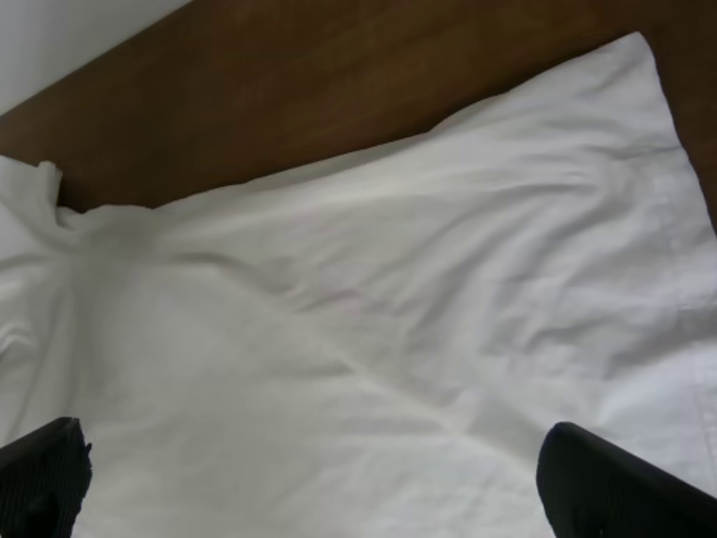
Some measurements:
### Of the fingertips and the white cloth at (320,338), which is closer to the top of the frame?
the white cloth at (320,338)

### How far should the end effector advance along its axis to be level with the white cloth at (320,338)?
21.2 cm

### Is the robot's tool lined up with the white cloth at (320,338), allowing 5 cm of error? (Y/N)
N

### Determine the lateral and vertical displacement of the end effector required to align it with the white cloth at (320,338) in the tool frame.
0.3 cm right, 11.2 cm down

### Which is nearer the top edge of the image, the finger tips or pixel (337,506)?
the finger tips

